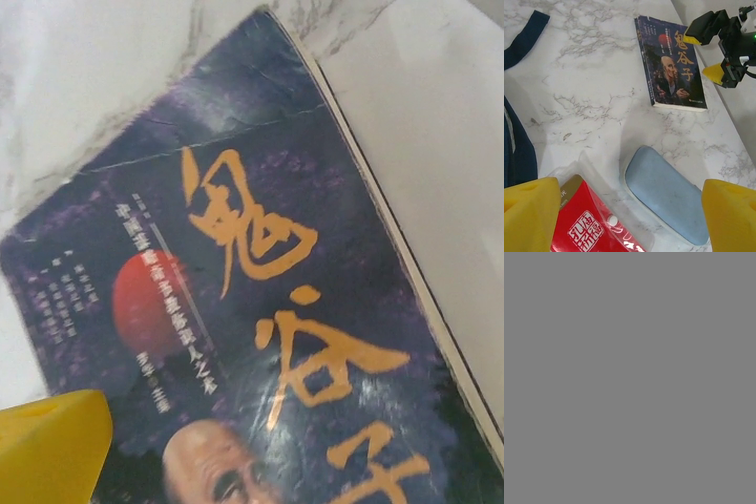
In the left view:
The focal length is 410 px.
By how much should the gripper move forward to bring its tips level with the book seen at column 237, row 315?
(A) 2.3cm
(B) 3.6cm
=> B
With depth held fixed, what translation aligns the gripper with the book seen at column 237, row 315?
(A) 2.3cm to the left and 0.3cm up
(B) 2.3cm to the right and 0.3cm up
=> A
